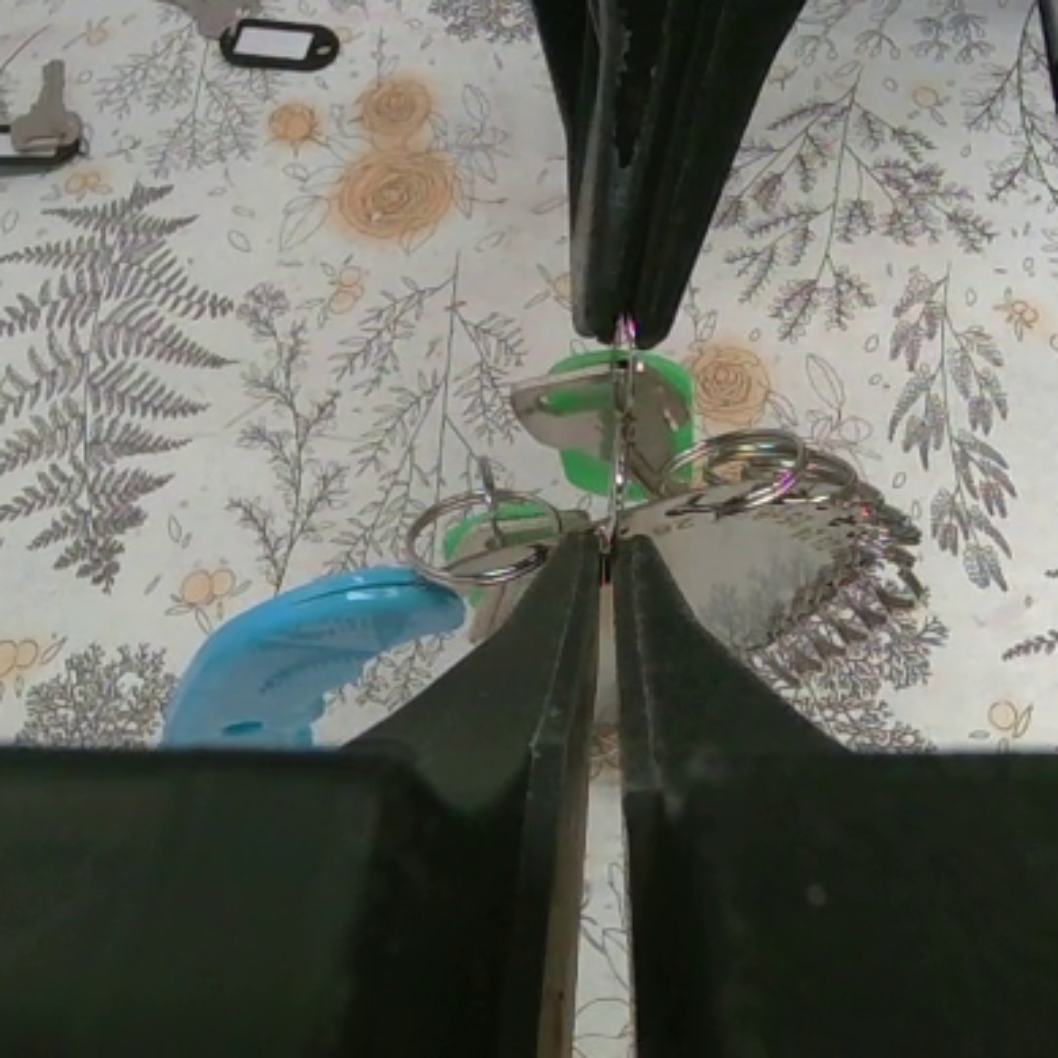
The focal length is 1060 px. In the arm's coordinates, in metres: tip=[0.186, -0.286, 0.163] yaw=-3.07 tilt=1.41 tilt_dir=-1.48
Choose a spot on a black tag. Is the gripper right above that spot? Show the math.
Black tag: pixel (299, 47)
Spot straight below the gripper: (660, 779)
Error right in the picture: about -0.137 m
Error up in the picture: about 0.275 m
Picture right, in the arm's axes = (cos(yaw), sin(yaw)) = (cos(-3.07), sin(-3.07)) = (-0.997, -0.072)
Picture up, in the arm's axes = (-sin(yaw), cos(yaw)) = (0.072, -0.997)
Move = error right * picture right + error up * picture up = -0.137 * (-0.997, -0.072) + 0.275 * (0.072, -0.997) = (0.156, -0.264) m
New position = tip + move = (0.186, -0.286) + (0.156, -0.264) = (0.342, -0.550) m
Length of the move = sqrt(0.156^2 + (-0.264)^2) = 0.307 m
Lined up (within 0.02 m)? 0.307 >= 0.02, so no
